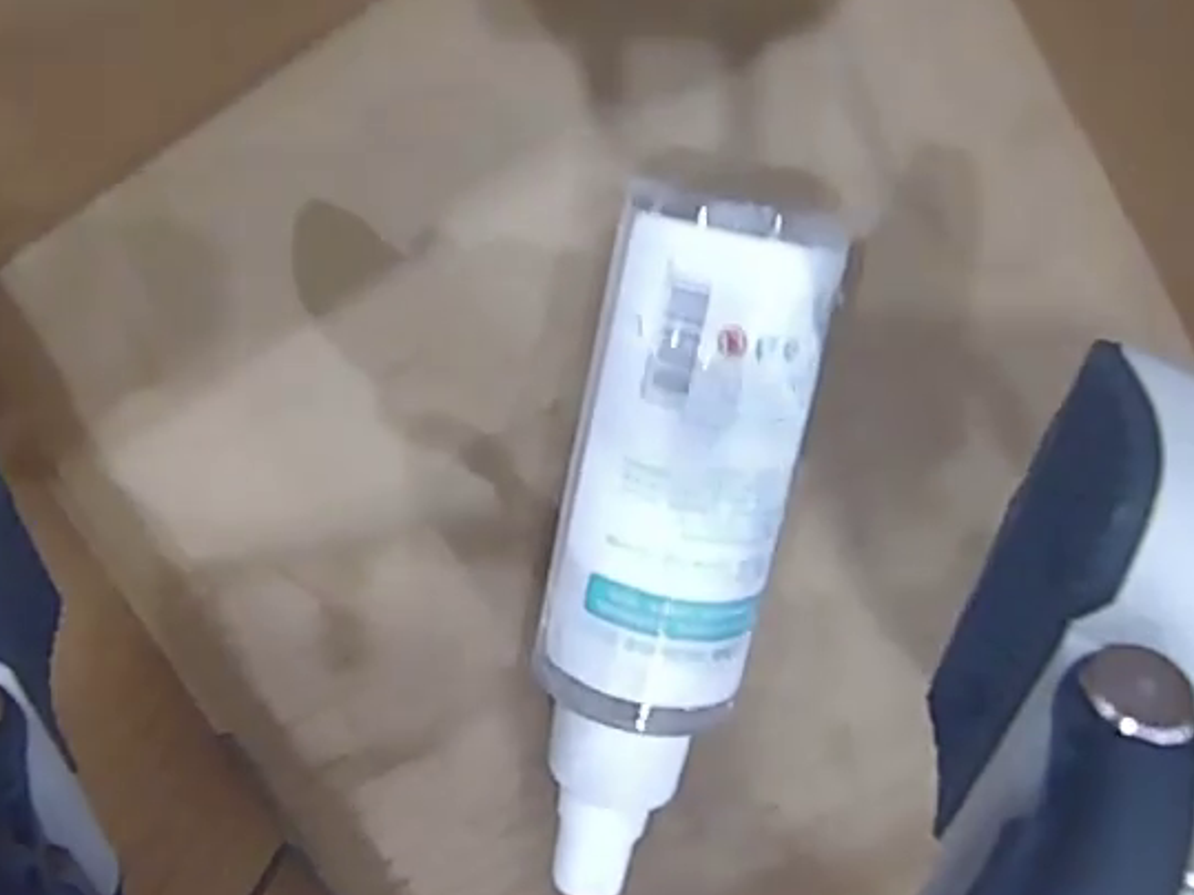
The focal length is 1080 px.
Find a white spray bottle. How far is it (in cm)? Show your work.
Position in the image: (685, 450)
Endpoints: (554, 527), (769, 572)
Apparent size = sqrt((769 - 554)^2 + (572 - 527)^2) = 220 px
True size: about 4.0 cm
Depth = focal length * true size / apparent size = 1080 * 4.0 / 220 = 19.6 cm
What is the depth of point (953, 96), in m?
0.209
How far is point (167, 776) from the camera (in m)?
0.228
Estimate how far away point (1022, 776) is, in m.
0.073
